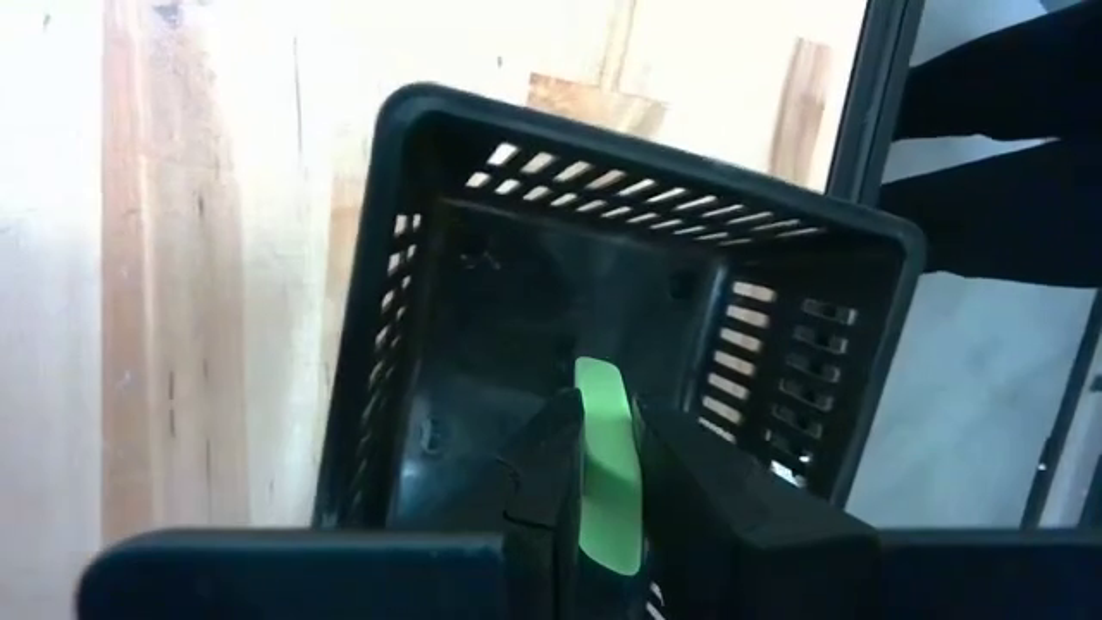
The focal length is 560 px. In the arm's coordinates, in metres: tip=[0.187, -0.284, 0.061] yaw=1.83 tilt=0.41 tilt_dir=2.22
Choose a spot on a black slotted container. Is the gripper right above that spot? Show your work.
Black slotted container: pixel (563, 241)
Going straight down, the gripper lands at: (529, 354)
Offset right in the image: about 0.009 m
Offset up in the image: about 0.030 m
Image right, in the arm's axes = (cos(yaw), sin(yaw)) = (cos(1.83), sin(1.83)) = (-0.256, 0.967)
Image up, in the arm's axes = (-sin(yaw), cos(yaw)) = (-0.967, -0.256)
Move = offset right * image right + offset up * image up = 0.009 * (-0.256, 0.967) + 0.030 * (-0.967, -0.256) = (-0.031, 0.001) m
Goal = tip + move = (0.187, -0.284) + (-0.031, 0.001) = (0.156, -0.283) m
Length of the move = sqrt((-0.031)^2 + 0.001^2) = 0.031 m
Lined up (within 0.02 m)? 0.031 >= 0.02, so no
